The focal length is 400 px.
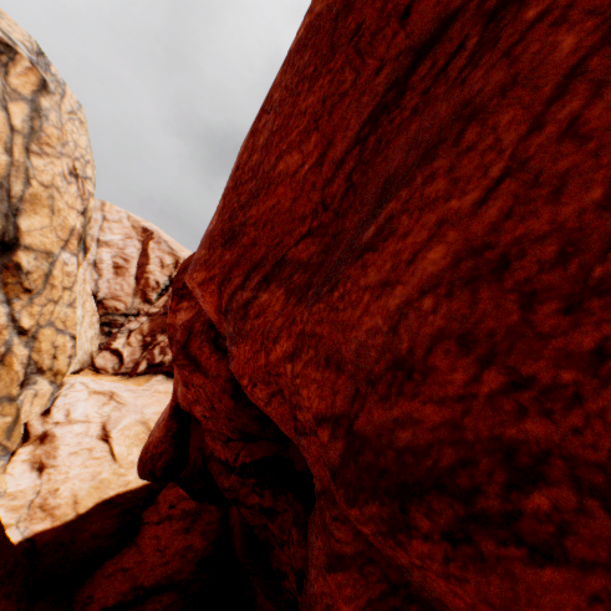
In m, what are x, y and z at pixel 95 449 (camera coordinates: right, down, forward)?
(-9.76, 6.76, 17.93)

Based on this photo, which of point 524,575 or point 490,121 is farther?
point 490,121

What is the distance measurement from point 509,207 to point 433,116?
2.89ft

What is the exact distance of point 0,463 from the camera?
16476 millimetres

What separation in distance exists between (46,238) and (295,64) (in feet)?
63.7

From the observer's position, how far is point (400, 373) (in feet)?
5.84

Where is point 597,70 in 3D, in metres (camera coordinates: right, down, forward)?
(1.15, -0.92, 1.66)

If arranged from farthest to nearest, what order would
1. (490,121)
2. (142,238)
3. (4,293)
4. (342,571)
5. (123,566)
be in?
(142,238) → (4,293) → (123,566) → (342,571) → (490,121)

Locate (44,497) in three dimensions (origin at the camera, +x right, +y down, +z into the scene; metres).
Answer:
(-11.05, 8.15, 16.14)

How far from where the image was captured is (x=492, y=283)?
157 centimetres

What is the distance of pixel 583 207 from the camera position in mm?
1472

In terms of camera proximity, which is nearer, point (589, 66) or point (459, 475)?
point (459, 475)

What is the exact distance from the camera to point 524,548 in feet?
4.23

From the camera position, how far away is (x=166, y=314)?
26826 mm

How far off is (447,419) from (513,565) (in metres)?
0.53

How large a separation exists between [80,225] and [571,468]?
25717 mm

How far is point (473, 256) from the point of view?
167 cm

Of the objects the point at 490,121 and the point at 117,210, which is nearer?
the point at 490,121

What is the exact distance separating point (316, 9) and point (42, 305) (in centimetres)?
2004

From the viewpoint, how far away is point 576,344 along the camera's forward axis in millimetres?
1337

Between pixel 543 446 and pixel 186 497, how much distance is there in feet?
65.0

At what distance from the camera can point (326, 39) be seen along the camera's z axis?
10.6 feet

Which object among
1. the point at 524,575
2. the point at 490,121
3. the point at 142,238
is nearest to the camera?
the point at 524,575
